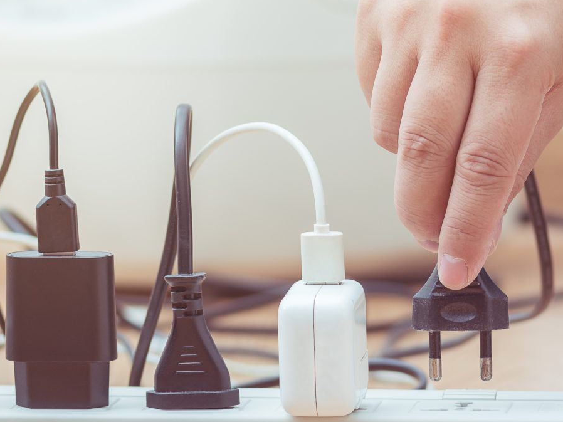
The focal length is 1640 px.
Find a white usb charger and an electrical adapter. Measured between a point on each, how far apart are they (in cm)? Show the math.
White usb charger: at (315, 306), depth ≈ 56.2 cm
Electrical adapter: at (60, 310), depth ≈ 58.2 cm
Gap in the image plane ≈ 9.3 cm
Depth gap = 58.2 - 56.2 = 2.0 cm
Distance = √(gap in the image plane² + depth gap²) = √(9.3² + 2.0²) = 9.5 cm
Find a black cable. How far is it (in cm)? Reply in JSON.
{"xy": [172, 242], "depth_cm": 62.4}
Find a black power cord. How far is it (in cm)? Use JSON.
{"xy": [188, 323], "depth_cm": 58.7}
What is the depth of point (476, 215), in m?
0.555
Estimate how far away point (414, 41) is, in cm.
55.4
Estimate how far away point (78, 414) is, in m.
0.583
